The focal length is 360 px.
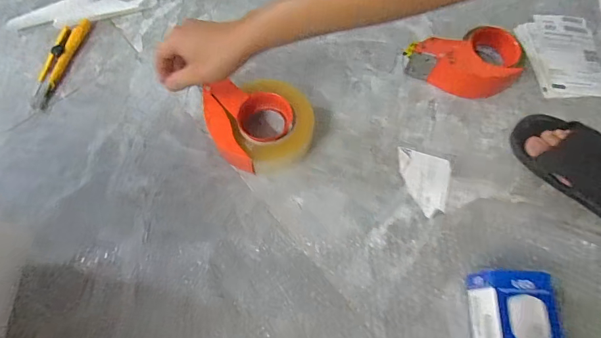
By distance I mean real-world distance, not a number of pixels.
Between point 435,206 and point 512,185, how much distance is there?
12.8 centimetres

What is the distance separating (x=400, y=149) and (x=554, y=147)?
0.221m

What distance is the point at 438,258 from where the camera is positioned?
502 millimetres

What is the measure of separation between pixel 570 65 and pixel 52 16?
35.50 inches

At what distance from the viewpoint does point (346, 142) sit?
1.868ft

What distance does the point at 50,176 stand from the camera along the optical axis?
539 millimetres

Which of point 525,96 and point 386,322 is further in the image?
point 525,96

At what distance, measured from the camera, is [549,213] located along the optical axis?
534 mm

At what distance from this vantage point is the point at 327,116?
58.4 cm

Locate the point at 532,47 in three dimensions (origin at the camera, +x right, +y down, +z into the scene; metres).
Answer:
(0.406, -0.212, 0.637)

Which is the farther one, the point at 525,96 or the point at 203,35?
the point at 525,96

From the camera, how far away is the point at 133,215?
1.708 ft

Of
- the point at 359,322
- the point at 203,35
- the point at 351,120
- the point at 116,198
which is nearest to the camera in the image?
the point at 203,35

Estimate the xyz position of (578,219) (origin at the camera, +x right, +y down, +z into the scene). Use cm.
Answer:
(40.2, 7.3, 52.8)

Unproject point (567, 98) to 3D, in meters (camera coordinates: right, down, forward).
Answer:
(0.440, -0.116, 0.602)

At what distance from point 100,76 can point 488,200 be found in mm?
645

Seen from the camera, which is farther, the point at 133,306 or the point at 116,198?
the point at 116,198

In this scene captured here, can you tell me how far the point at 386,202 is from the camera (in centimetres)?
53.5

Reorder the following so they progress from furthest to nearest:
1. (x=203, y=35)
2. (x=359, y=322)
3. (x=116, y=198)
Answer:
(x=116, y=198) → (x=359, y=322) → (x=203, y=35)

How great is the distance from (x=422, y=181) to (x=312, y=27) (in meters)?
0.297

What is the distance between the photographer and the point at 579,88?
610 millimetres

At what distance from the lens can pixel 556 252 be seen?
1.670 ft

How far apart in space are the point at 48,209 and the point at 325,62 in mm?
478
